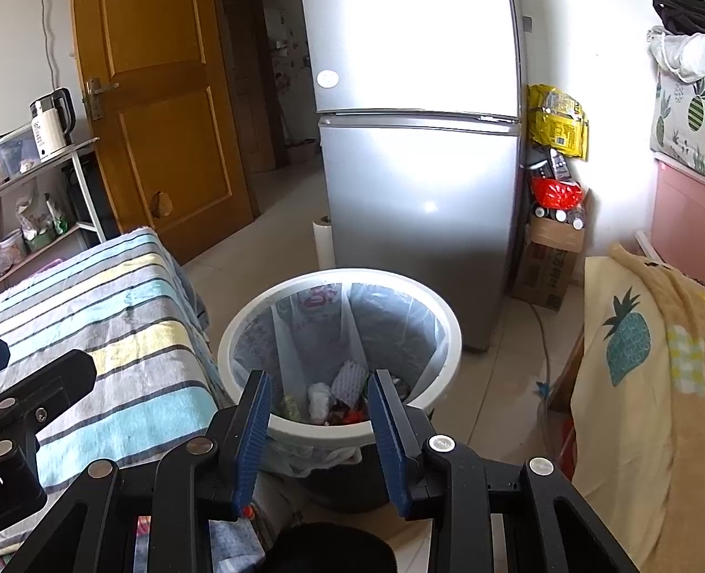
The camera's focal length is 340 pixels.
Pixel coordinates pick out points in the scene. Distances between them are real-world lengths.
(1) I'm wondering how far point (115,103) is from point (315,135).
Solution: about 274.0 cm
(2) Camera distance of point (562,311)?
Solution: about 102.9 cm
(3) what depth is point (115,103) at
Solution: about 97.2 cm
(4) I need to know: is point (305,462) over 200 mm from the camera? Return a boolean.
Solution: true
